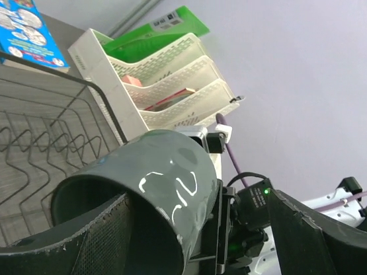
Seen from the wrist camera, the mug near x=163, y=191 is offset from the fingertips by 2 centimeters left.
